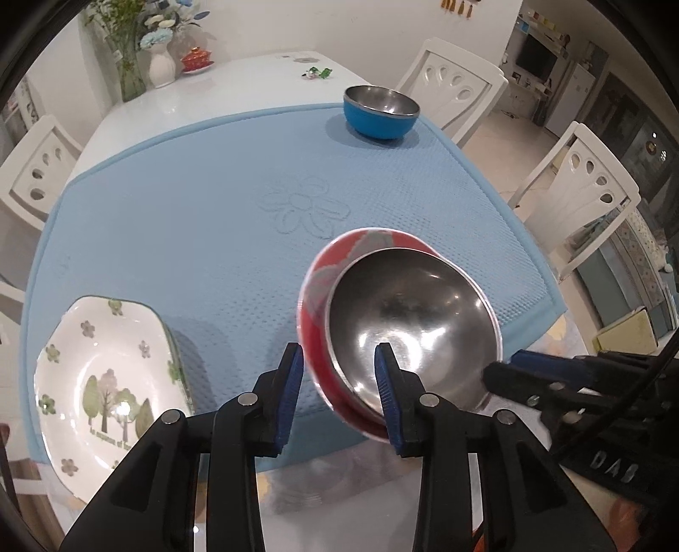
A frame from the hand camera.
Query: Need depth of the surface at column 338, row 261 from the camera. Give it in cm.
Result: 14.7 centimeters
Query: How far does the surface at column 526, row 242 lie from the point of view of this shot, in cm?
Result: 29.8 centimeters
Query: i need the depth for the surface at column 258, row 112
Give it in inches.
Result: 14.5 inches
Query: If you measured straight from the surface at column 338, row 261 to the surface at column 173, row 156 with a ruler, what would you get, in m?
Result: 0.336 meters
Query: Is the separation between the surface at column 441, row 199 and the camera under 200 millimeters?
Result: no
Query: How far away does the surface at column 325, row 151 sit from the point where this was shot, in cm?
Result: 32.3 centimeters
